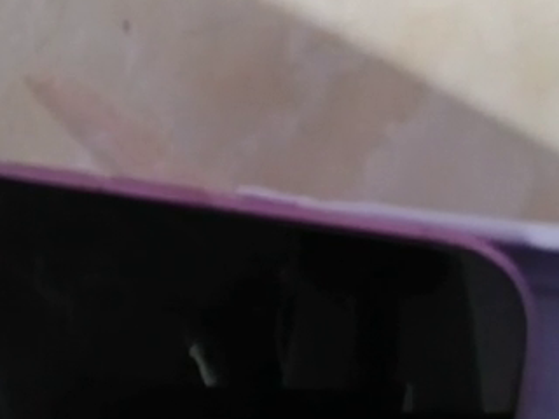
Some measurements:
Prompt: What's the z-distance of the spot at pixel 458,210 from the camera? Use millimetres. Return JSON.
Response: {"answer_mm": 126}

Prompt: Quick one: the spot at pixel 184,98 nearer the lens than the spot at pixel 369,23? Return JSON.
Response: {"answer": false}

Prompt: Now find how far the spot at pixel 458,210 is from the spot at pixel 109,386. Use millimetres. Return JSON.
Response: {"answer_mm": 55}

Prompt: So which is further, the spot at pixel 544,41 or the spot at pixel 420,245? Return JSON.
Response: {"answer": "spot at pixel 544,41"}

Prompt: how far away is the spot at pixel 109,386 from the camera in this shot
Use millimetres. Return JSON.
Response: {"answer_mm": 106}

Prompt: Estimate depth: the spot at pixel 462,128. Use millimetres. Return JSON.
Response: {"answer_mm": 128}

